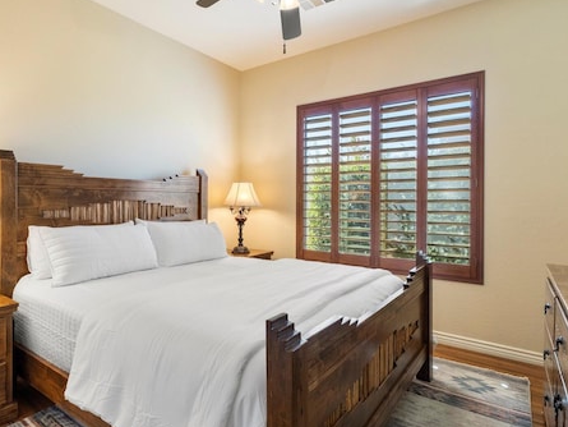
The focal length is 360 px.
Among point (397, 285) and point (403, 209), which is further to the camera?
point (403, 209)

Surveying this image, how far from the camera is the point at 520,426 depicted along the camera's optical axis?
2195 millimetres

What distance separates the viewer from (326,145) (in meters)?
3.95

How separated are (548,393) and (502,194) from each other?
158 cm

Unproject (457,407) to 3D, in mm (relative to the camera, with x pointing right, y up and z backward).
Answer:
(1029, -1166, -2352)

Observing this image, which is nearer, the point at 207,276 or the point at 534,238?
the point at 207,276

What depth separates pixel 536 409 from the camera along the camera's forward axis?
2.40 m

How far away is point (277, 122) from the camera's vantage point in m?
4.28

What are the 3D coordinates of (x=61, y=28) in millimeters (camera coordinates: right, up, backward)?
(-1752, 1451, -2627)

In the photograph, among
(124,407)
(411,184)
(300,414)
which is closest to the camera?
(300,414)

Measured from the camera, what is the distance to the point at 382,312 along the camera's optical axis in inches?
70.7

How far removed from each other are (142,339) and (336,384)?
2.61 feet

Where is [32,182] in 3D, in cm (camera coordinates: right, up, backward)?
(-179, 22, -237)

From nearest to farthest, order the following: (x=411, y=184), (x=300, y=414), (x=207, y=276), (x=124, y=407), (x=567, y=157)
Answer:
(x=300, y=414)
(x=124, y=407)
(x=207, y=276)
(x=567, y=157)
(x=411, y=184)

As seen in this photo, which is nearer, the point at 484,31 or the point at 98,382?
the point at 98,382

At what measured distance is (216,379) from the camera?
122 centimetres

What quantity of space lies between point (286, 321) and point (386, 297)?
50.0 inches

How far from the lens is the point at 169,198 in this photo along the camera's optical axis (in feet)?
11.2

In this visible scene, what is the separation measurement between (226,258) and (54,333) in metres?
1.55

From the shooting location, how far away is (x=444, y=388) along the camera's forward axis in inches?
102

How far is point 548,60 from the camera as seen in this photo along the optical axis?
2.94 metres

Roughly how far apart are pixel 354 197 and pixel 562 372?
2372 mm

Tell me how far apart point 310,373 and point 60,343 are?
142 cm
